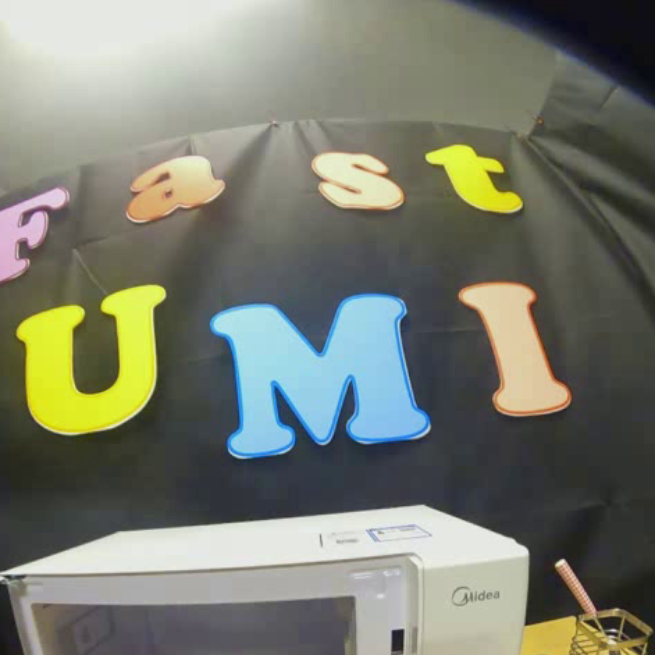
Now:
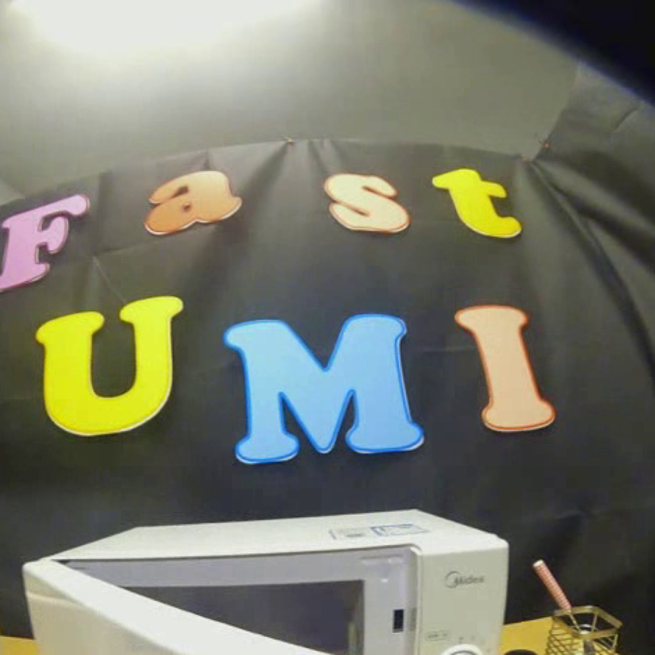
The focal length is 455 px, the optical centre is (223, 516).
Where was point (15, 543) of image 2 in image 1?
[2, 551]
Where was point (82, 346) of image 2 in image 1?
[64, 342]
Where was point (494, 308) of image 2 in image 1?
[499, 285]
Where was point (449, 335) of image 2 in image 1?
[453, 315]
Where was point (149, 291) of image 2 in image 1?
[131, 281]
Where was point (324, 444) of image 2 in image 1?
[323, 435]
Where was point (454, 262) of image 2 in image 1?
[453, 239]
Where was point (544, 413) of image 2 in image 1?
[559, 395]
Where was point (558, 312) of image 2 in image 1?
[567, 287]
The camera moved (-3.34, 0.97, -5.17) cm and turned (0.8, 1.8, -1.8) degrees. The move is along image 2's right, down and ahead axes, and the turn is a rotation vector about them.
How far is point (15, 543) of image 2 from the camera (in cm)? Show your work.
Same point in image 1: (2, 551)
Lens distortion: too large to triangulate
Estimated depth ≈ 85.8 cm
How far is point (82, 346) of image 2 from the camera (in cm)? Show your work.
Same point in image 1: (64, 342)
Lens distortion: too large to triangulate
Estimated depth ≈ 81.8 cm
